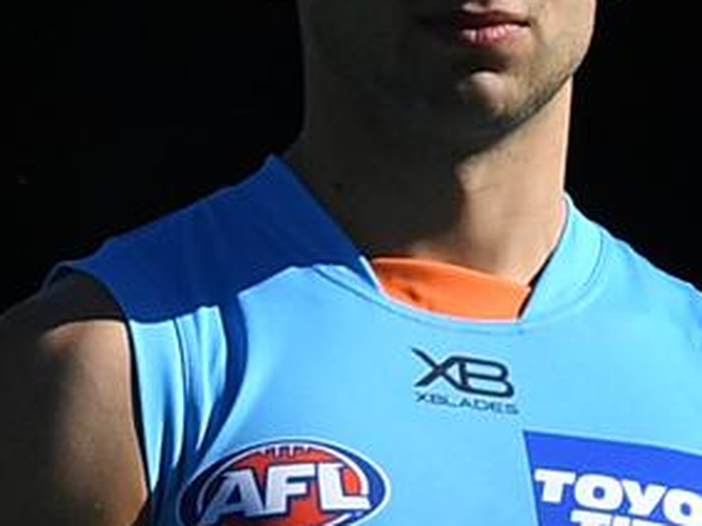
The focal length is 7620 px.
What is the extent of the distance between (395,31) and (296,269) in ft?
1.00

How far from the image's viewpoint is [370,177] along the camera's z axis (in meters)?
8.98

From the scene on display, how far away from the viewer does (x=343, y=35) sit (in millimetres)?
8858

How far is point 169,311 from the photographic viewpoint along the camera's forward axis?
8.52 m

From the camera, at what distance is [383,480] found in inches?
332

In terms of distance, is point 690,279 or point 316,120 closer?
point 316,120

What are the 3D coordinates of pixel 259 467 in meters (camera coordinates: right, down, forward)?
(-0.10, 0.22, 8.32)

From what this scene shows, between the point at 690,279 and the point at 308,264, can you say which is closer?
the point at 308,264

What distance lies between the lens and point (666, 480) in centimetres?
869

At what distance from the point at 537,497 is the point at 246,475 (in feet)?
1.29

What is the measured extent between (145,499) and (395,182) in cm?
82

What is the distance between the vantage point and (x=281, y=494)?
831 centimetres

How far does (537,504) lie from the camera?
8517 millimetres

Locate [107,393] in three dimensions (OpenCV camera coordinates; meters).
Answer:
(-0.26, 0.14, 8.29)

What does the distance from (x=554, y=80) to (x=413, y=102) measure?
0.19 metres

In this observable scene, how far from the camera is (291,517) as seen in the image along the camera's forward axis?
27.2ft

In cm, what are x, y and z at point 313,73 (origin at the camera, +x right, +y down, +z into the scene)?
(-4, -23, 908)

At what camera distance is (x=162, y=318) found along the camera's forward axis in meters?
8.48

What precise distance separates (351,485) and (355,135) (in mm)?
684

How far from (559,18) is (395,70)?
0.20 metres
